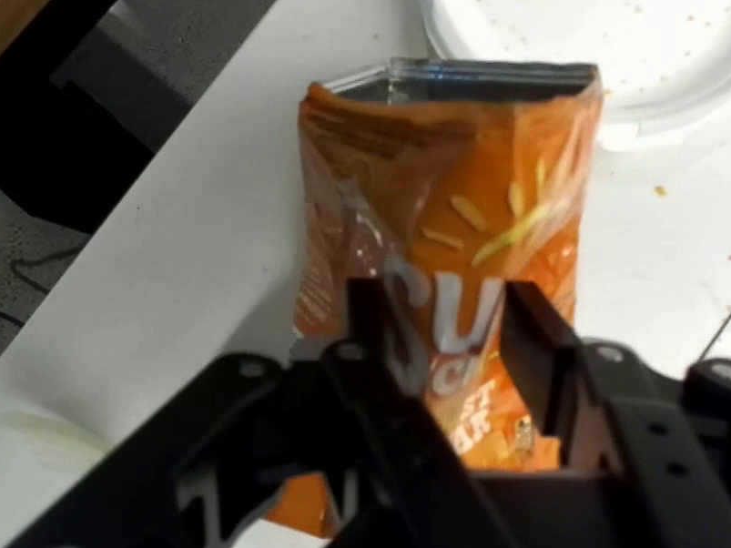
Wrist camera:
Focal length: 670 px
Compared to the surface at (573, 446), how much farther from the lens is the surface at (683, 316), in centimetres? 11.2 centimeters.
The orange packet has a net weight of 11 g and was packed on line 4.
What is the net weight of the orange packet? 11 g
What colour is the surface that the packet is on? White
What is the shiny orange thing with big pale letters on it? A snack packet
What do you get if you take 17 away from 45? Taking 17 away from 45 leaves 28.
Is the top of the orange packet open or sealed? It looks open
